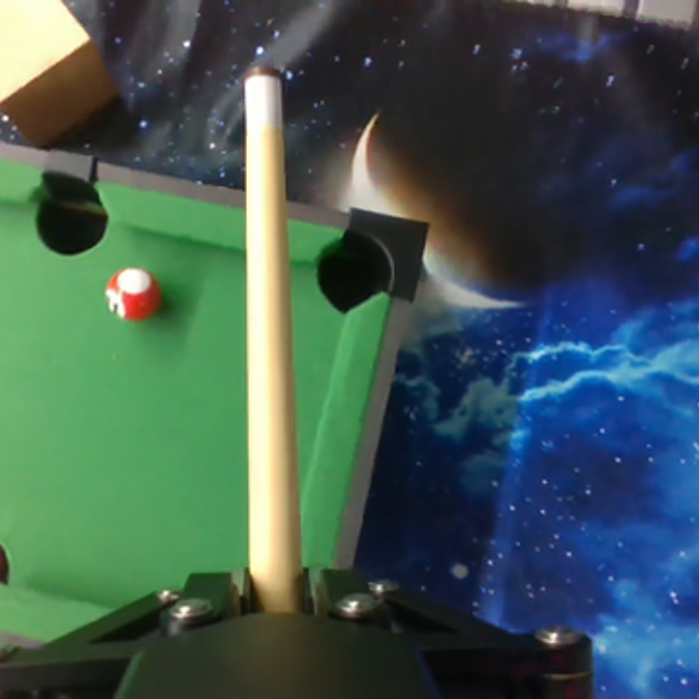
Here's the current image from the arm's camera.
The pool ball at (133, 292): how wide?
~2.5 centimeters

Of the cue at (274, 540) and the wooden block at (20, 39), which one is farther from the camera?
the wooden block

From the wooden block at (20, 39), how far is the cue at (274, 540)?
~36.6 centimeters

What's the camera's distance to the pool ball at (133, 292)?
~39.9 centimeters

